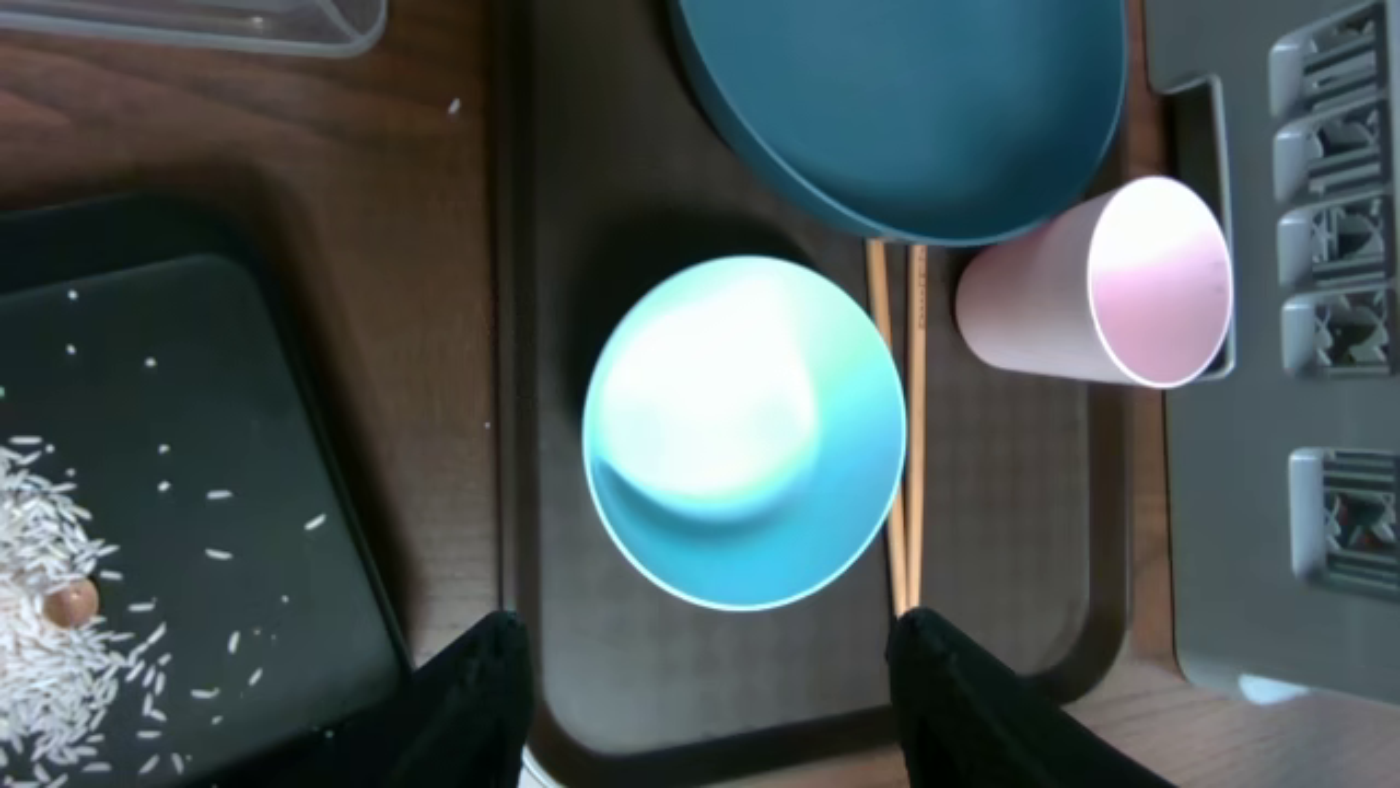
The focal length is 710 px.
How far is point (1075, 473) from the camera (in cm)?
35.4
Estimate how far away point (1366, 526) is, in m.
0.30
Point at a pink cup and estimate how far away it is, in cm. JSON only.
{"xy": [1121, 287], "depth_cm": 29.9}
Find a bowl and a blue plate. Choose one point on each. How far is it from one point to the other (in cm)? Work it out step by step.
Bowl: pixel (747, 397), depth ≈ 28.8 cm
Blue plate: pixel (915, 112), depth ≈ 31.3 cm
Difference in the image plane ≈ 14.7 cm
Depth difference = 31.3 - 28.8 = 2.5 cm
Straight-line distance = sqrt(difference in the image plane^2 + depth difference^2) = sqrt(14.7^2 + 2.5^2) = 14.9 cm
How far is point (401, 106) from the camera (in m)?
0.25
